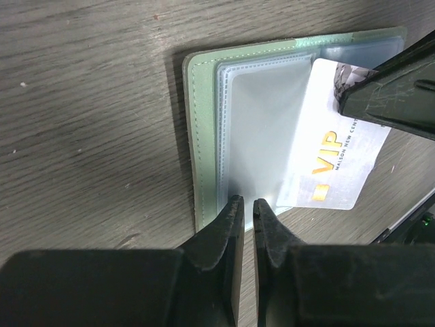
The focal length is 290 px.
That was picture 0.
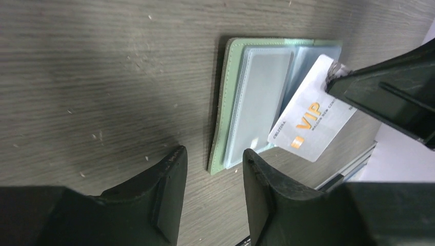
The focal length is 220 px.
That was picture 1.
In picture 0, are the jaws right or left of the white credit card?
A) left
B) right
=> A
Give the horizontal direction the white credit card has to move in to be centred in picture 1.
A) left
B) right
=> A
